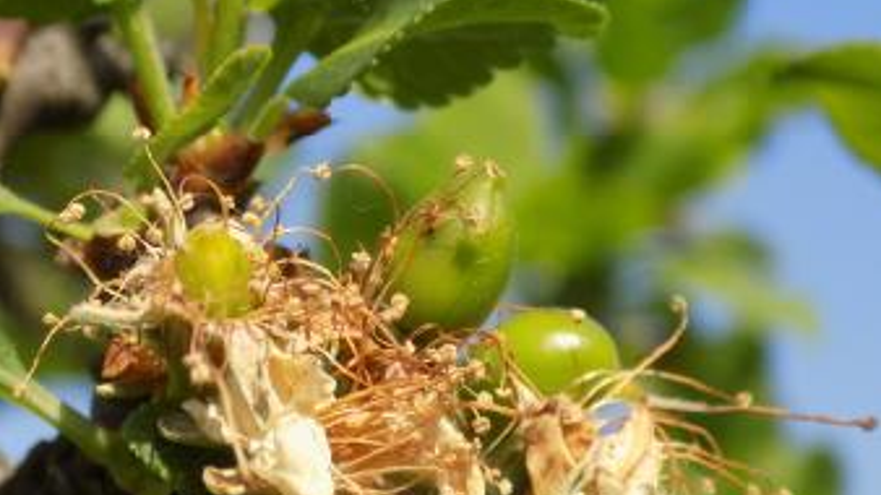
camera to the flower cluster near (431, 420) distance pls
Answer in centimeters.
18.0

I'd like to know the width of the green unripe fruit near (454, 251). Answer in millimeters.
7

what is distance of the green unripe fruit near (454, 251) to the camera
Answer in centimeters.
18.1

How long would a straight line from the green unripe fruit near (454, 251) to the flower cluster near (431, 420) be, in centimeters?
0.9

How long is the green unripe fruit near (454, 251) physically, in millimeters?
10

